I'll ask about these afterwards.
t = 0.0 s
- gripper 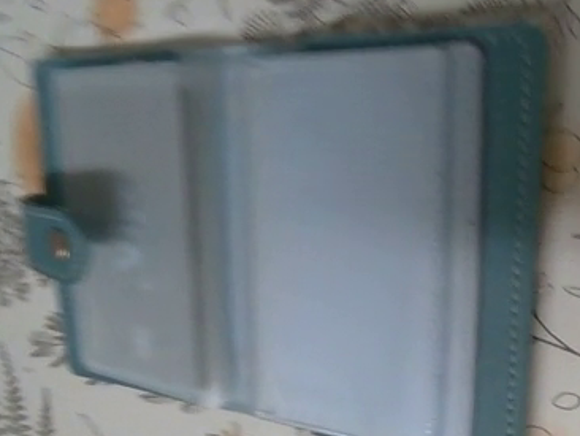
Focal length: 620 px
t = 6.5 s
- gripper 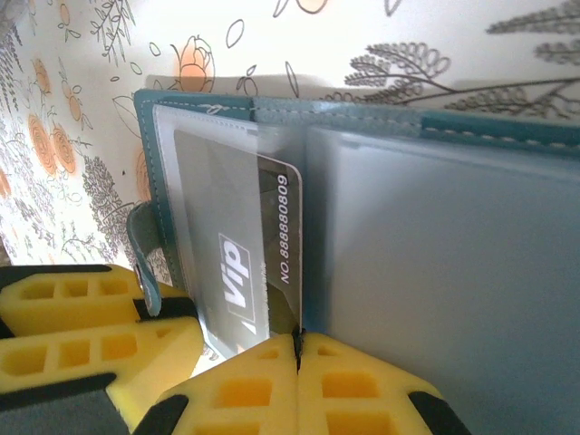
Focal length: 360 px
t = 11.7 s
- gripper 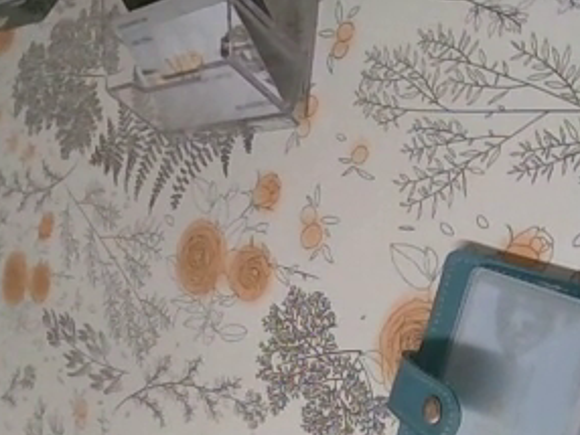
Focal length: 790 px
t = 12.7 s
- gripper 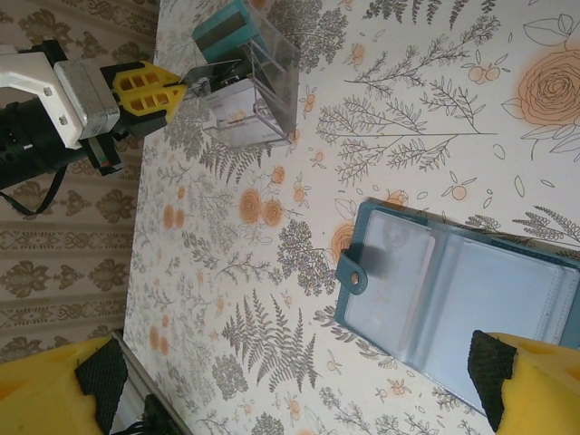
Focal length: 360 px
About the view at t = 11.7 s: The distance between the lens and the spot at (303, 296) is 35.5 centimeters.
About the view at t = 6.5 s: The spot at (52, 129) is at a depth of 20.7 centimeters.
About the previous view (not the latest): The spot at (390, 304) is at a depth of 32.0 centimeters.
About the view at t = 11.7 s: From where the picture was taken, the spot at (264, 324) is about 37.0 centimeters away.
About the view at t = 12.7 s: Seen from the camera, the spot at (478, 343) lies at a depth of 9.0 centimeters.
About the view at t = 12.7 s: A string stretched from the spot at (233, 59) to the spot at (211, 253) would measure 23.5 centimeters.
